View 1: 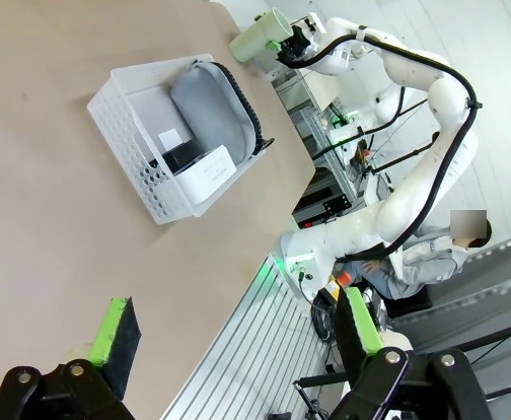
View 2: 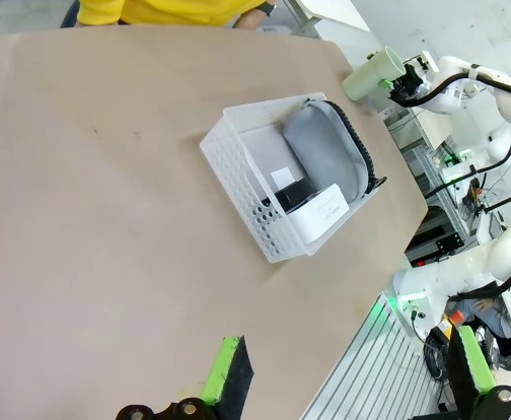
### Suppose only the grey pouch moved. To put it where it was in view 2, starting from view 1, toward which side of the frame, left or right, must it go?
right

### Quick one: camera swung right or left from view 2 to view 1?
right

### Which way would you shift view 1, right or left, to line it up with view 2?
right

